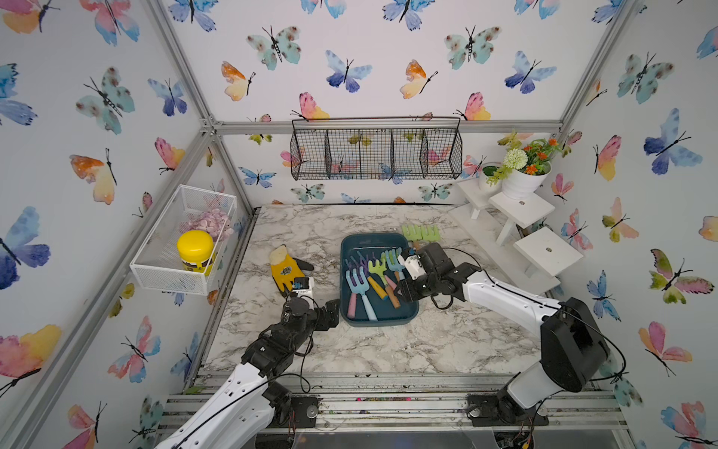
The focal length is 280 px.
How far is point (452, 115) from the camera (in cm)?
95.9
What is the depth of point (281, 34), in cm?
77.7
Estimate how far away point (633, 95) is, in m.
0.714
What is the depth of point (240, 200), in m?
1.180
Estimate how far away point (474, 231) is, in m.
1.150
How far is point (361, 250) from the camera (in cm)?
105.8
